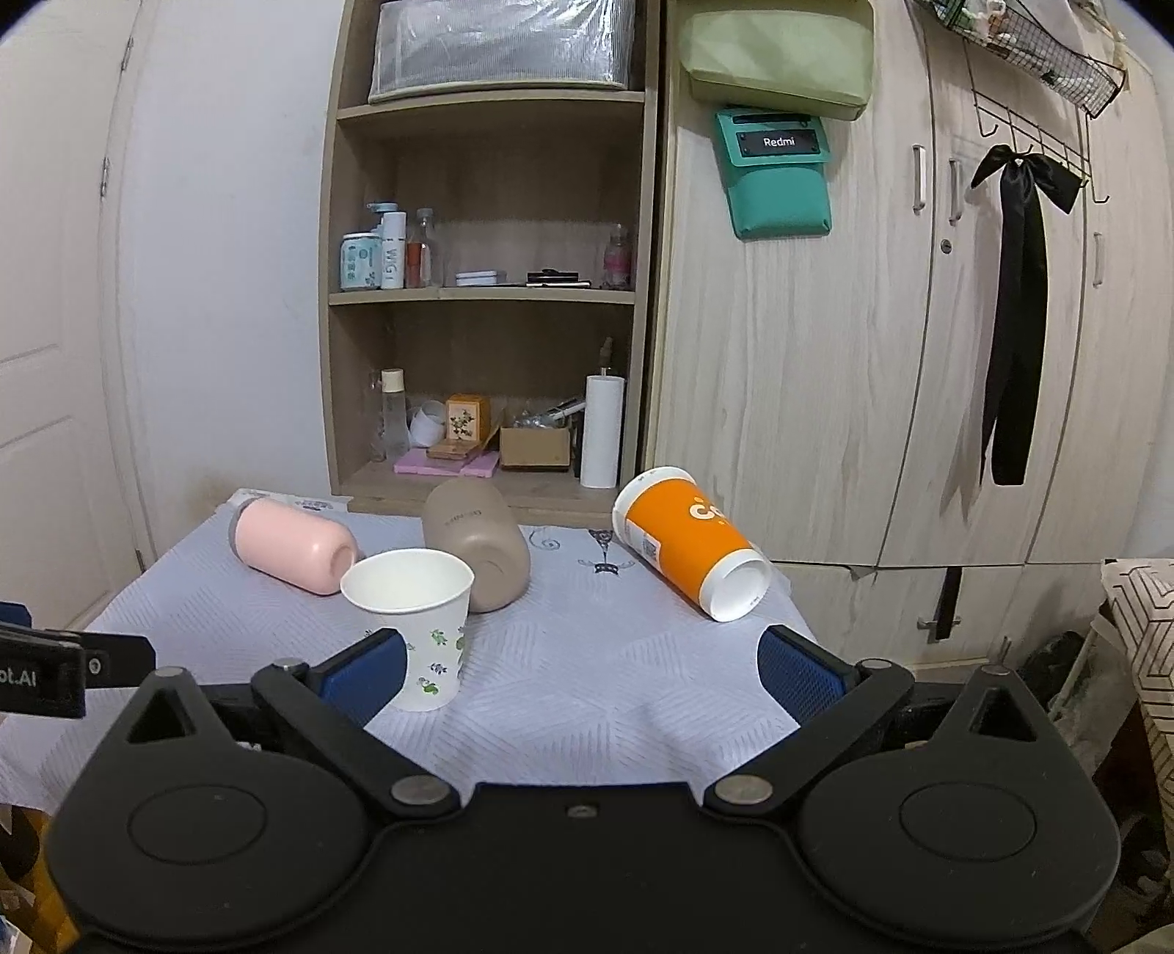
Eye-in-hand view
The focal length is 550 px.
### which of the black ribbon and the taupe cup at 467,518 does the camera see from farther away
The black ribbon.

### Looking at the picture, what's the actual width of the orange paper cup at 662,514?
2.7 in.

### In three-dimensional space, how far apart are the teal pouch at 772,157 and the taupe cup at 467,518?
21.5 in.

### Find the distance between the orange paper cup at 662,514 and the camera.
17.7 in.

### How far back from the lens is the teal pouch at 772,157?
20.8 in.

### How far off is the pink cup at 283,541 from whoever took this picture?
15.2 in.

